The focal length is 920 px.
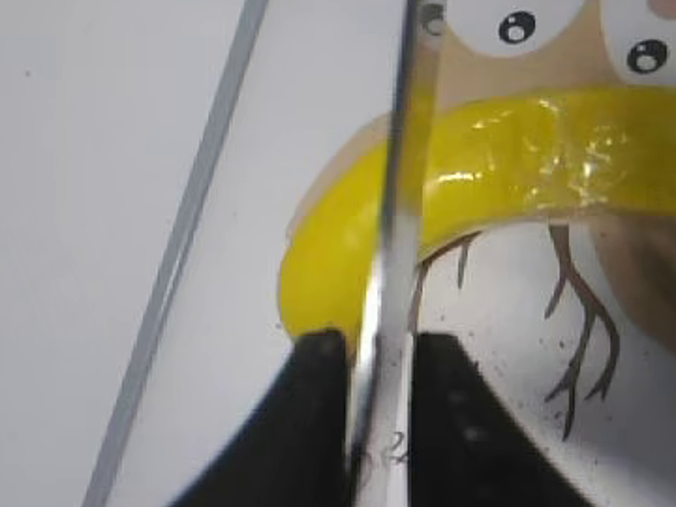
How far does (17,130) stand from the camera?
1.055 feet

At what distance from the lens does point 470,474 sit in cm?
8.6

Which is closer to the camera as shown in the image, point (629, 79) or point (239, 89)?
point (629, 79)

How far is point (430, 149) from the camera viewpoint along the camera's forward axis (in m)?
0.250

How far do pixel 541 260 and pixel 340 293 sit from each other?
0.058m

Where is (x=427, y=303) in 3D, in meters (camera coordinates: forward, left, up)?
(0.269, -0.026, -0.014)

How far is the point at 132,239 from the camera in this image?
1.004ft

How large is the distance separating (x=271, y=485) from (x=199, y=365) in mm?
214

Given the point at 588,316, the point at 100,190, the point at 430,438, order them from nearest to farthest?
the point at 430,438 < the point at 588,316 < the point at 100,190

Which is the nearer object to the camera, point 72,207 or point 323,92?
point 323,92

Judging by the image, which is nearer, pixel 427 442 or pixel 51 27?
pixel 427 442

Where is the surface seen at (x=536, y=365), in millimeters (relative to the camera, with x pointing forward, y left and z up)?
(259, -55, -31)

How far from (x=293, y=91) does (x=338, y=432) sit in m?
0.201

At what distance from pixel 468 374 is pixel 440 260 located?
0.532 ft

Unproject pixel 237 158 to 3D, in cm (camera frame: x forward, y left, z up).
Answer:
(29.1, 3.2, 3.0)

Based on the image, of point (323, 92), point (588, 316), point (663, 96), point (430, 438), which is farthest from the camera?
point (323, 92)

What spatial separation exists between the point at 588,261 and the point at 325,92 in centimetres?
9.3

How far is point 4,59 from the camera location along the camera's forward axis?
12.74 inches

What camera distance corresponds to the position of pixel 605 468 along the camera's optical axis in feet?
0.834

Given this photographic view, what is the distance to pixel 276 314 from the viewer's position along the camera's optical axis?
28.5 cm

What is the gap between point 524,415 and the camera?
0.261m

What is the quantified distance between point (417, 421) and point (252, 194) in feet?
0.624

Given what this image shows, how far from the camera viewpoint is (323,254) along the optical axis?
24.8 centimetres
